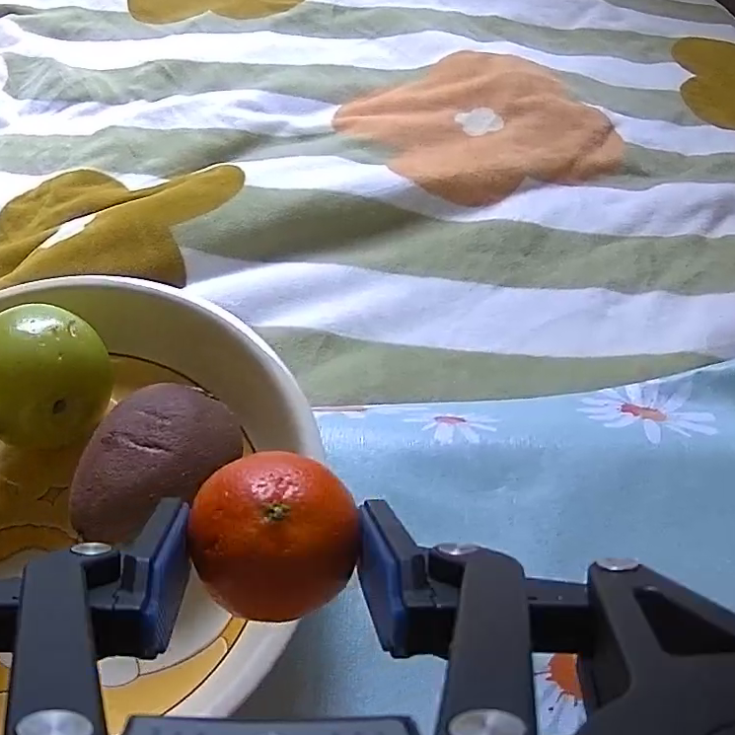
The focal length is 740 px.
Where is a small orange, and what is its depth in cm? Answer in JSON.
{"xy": [272, 526], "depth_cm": 12.3}
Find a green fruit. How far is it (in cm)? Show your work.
Location: (37, 365)
Opposite edges: (39, 304), (39, 447)
Size in pixels = 447 - 304 = 143 px
Real size ≈ 5.1 cm
Distance = focal length · real size / size in pixels = 740 · 5.1 / 143 = 26.4 cm
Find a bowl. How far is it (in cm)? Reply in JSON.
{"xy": [163, 334], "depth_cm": 28.4}
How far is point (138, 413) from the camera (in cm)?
23.8
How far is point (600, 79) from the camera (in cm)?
74.1
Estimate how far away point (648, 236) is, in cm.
57.0
